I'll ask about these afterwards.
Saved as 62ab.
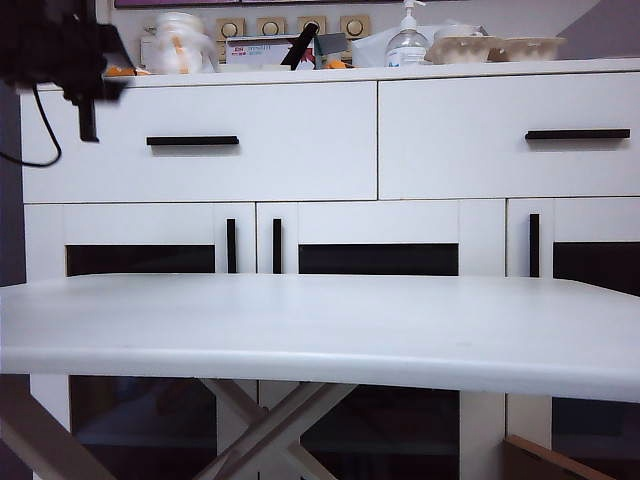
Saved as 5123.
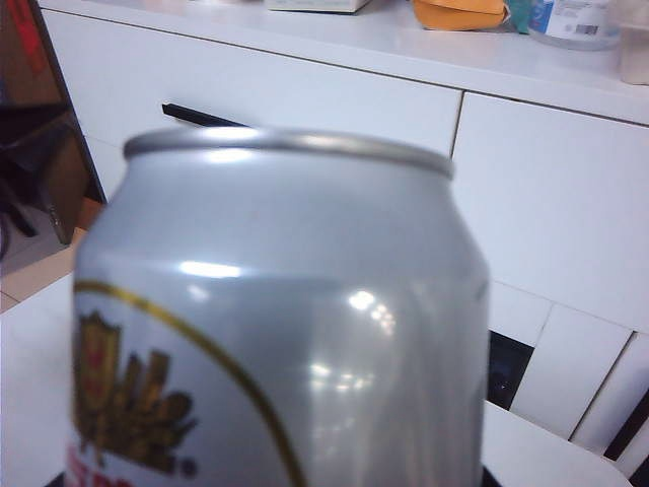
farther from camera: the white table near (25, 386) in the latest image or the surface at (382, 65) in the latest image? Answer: The white table near (25, 386) in the latest image.
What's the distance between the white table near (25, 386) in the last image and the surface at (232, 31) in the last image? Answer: ~45.1 cm.
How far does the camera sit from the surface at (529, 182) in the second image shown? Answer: ~40.9 cm.
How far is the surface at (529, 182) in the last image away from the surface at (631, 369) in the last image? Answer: ~22.0 cm.
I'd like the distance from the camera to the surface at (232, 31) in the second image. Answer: ~49.7 cm.
